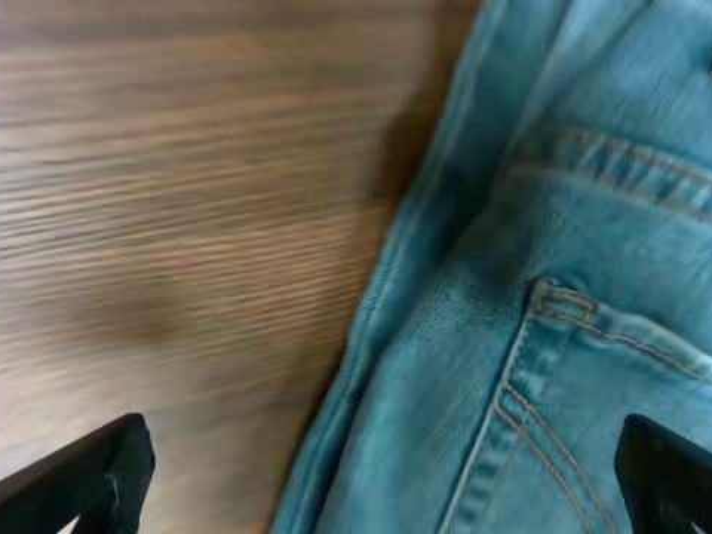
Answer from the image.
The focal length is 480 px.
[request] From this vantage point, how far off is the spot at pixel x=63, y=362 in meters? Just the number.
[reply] 0.112
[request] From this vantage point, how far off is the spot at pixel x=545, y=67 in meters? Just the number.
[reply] 0.130
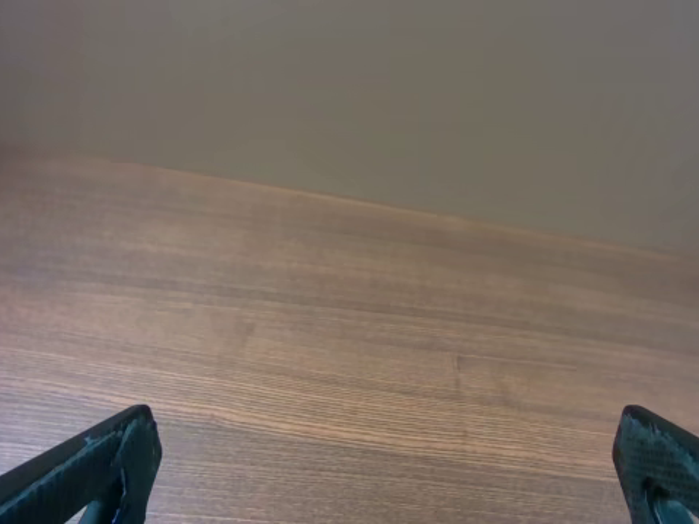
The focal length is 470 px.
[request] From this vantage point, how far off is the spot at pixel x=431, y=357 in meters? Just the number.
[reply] 0.372
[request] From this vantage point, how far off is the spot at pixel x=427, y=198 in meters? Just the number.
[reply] 0.604
